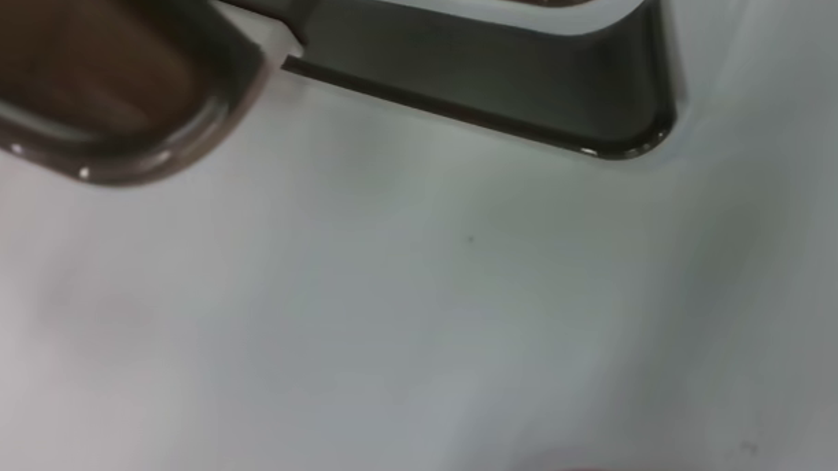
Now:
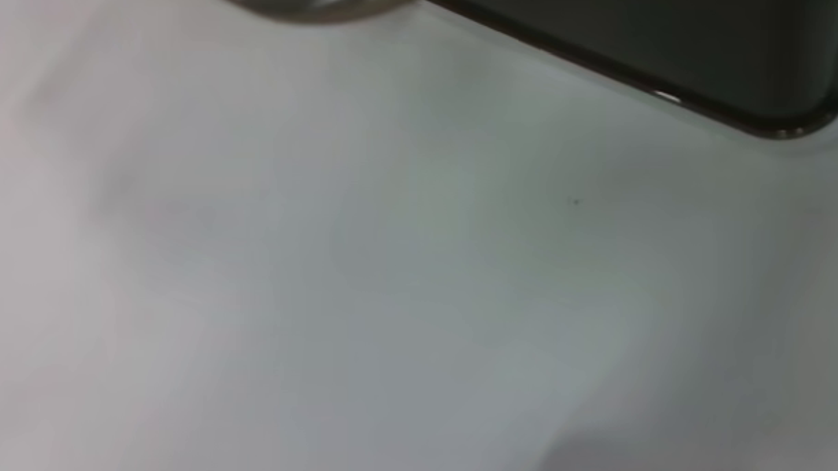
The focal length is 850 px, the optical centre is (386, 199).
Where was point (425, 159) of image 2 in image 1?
[332, 221]
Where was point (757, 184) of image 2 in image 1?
[617, 200]
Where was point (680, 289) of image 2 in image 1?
[568, 301]
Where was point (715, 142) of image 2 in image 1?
[576, 168]
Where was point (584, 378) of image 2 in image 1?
[499, 395]
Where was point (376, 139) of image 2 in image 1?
[286, 209]
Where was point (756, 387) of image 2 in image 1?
[644, 378]
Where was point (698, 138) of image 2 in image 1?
[562, 166]
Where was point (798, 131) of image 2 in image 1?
[645, 147]
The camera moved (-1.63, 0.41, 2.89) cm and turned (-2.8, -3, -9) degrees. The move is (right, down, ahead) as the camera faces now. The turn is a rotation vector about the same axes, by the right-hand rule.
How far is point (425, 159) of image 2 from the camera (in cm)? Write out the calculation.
Match in image 1: (332, 221)
Lens distortion: small
Without the rotation = (332, 221) rotated by (2.8, 3, 9) degrees = (377, 174)
Parallax in x = 377 - 425 = -48 px
Pixels from centre = 377 - 386 = -9 px
Depth = (focal length * move right - pixels from centre * move ahead) / parallax = (850 * (-1.63) - (-9) * 2.89) / (-48) = (-1385.5 - (-26.01)) / (-48) = -1359.49 / (-48) = 28.3 cm
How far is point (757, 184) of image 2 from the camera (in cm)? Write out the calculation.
Match in image 1: (617, 200)
Lens distortion: small
Without the rotation = (617, 200) rotated by (2.8, 3, 9) degrees = (666, 199)
Parallax in x = 666 - 757 = -91 px
Pixels from centre = 666 - 386 = 280 px
Depth = (focal length * move right - pixels from centre * move ahead) / parallax = (850 * (-1.63) - 280 * 2.89) / (-91) = (-1385.5 - 809.2) / (-91) = -2194.7 / (-91) = 24.1 cm
